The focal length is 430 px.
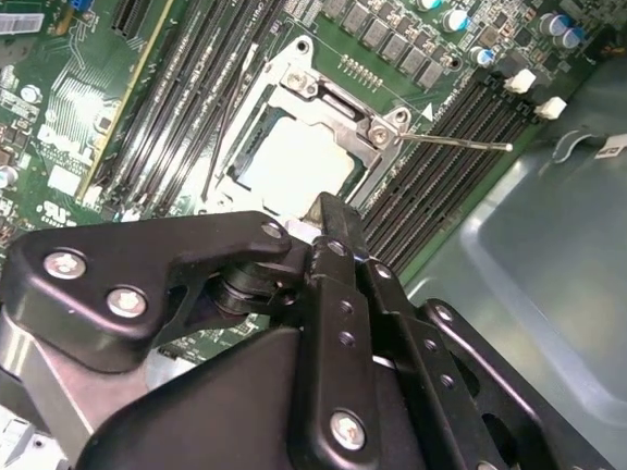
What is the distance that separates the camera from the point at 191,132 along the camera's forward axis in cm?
20.5

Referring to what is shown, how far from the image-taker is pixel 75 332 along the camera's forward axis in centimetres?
6.2

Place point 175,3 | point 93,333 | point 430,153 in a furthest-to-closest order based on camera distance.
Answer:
point 430,153, point 175,3, point 93,333

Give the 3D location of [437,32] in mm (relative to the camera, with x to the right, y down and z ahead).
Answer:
(55, -91, 195)

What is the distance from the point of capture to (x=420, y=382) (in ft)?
0.270

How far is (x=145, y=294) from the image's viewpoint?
0.232ft

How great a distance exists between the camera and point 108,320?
63 mm

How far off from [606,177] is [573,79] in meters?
0.060

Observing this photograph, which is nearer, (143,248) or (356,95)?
(143,248)

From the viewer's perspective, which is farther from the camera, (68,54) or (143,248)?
(68,54)

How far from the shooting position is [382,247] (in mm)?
240

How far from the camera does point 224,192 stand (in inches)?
8.53

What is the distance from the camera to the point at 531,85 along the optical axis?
192 millimetres

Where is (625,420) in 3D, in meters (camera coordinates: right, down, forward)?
(0.090, 0.054, 0.124)

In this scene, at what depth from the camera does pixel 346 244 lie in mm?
137

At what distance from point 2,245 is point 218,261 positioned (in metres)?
0.199

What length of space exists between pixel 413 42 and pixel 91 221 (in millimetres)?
184

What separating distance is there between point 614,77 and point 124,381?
0.229m

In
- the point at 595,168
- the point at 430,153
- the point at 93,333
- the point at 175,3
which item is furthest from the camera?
the point at 430,153

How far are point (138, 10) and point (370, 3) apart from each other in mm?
98

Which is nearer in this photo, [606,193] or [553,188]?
[606,193]

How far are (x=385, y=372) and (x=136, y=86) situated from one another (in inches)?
5.84

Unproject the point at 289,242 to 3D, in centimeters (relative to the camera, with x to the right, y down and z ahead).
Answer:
(-0.7, 0.2, 11.5)
